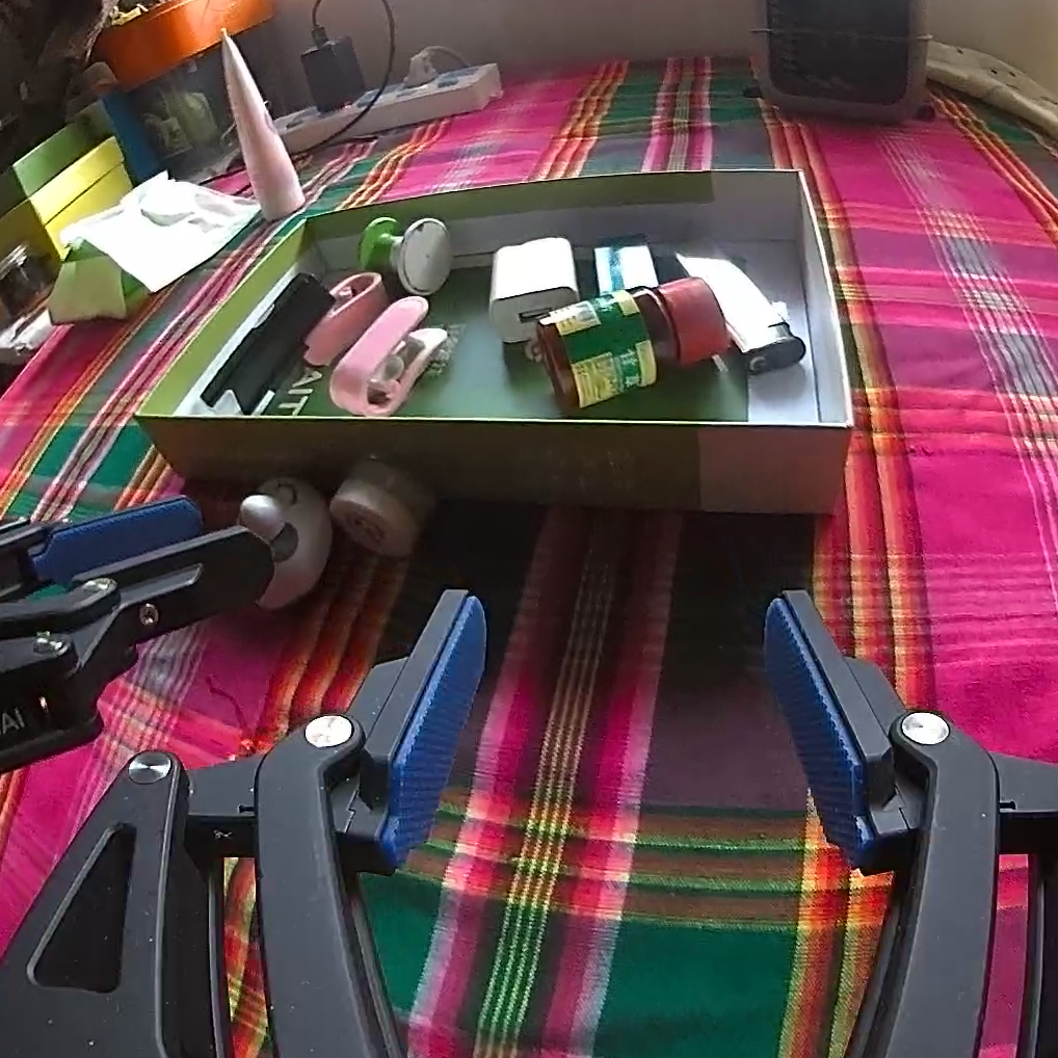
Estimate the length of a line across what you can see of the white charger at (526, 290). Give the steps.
Real span ~ 3.2 cm
Edge pixels: (490, 298), (576, 281)
Span in the image = sqrt((576 - 490)**2 + (298 - 281)**2) = 88 px
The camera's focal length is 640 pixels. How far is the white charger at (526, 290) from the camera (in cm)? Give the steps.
Distance from the camera = focal length * real span / span in the image = 640 * 3.2 / 88 = 23.3 cm
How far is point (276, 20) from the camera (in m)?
0.582
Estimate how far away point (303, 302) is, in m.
0.218
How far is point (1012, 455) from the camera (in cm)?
17.3
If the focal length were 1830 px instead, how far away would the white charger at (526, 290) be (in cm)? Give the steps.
Distance from the camera = focal length * real span / span in the image = 1830 * 3.2 / 88 = 66.5 cm
